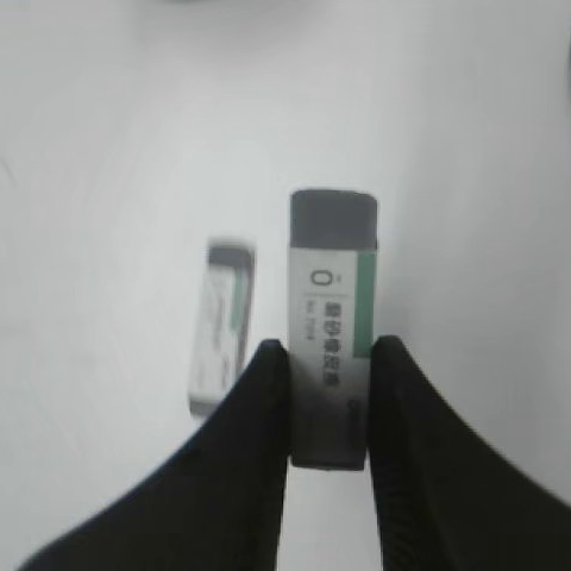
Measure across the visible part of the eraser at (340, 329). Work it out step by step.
Physical size ≈ 1.5 cm
Edge pixels: (289, 329), (372, 329)
Apparent size = 372 - 289 = 83 px
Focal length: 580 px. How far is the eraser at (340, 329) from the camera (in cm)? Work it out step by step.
Distance = focal length · physical size / apparent size = 580 · 1.5 / 83 = 10.5 cm
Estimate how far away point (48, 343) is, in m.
0.216
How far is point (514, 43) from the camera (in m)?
0.217
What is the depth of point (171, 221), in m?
0.216
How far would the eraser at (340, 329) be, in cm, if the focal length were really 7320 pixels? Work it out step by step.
Distance = focal length · physical size / apparent size = 7320 · 1.5 / 83 = 132.3 cm
